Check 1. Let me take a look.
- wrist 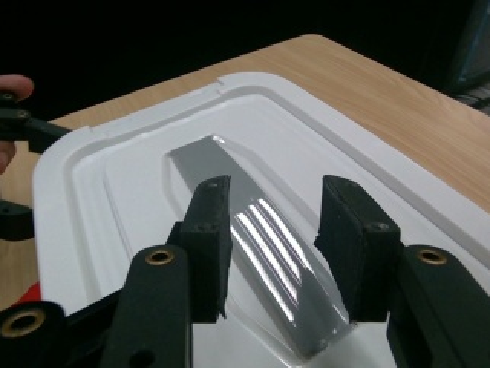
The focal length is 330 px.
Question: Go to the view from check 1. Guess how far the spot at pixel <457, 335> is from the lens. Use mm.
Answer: 49mm or so.

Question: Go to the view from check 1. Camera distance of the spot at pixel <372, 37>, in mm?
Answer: Roughly 1336mm.

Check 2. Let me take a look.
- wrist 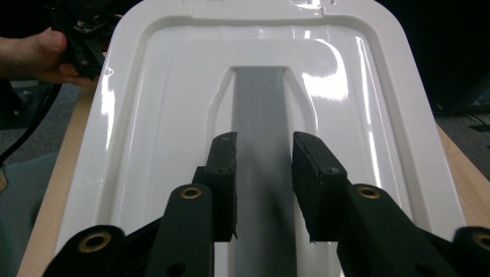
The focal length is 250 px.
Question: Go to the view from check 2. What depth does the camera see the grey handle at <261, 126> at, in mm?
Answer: Approximately 105mm.

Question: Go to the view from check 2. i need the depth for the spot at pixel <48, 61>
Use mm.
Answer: Looks like 314mm.

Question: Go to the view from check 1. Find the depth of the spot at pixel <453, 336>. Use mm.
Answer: The camera is 48mm from the spot at pixel <453, 336>.

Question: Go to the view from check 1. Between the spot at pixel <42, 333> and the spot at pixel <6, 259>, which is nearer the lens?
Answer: The spot at pixel <42, 333> is nearer.

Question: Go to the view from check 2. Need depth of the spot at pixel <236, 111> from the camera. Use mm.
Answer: 110mm or so.

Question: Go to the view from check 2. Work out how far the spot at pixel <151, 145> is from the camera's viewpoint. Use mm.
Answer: Close to 121mm.

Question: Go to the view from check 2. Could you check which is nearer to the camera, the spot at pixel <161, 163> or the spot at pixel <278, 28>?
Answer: I'd say the spot at pixel <161, 163>.

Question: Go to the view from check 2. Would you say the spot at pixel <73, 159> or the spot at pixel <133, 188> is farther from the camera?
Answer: The farther one is the spot at pixel <73, 159>.

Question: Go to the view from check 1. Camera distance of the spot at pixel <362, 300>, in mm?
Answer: 74mm, roughly.

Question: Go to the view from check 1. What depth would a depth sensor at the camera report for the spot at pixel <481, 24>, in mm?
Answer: I'd say 1245mm.

